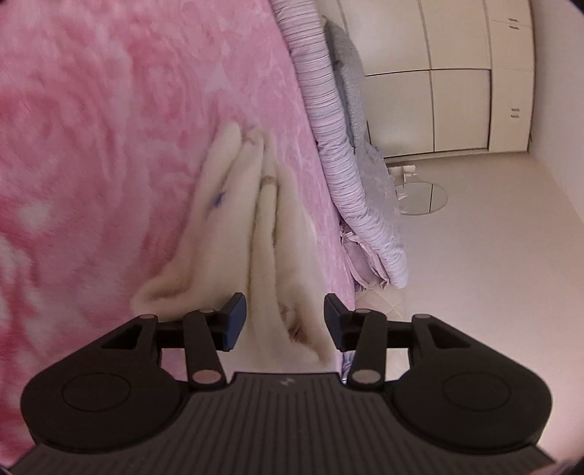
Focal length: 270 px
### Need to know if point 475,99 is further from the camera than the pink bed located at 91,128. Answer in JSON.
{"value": true}

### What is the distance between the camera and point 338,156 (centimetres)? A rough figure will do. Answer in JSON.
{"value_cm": 85}

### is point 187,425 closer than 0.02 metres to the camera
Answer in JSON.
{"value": false}

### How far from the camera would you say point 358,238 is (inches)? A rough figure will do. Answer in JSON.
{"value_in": 44}

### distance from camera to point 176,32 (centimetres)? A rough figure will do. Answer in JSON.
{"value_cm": 18}

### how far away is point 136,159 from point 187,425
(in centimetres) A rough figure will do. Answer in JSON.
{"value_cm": 15}

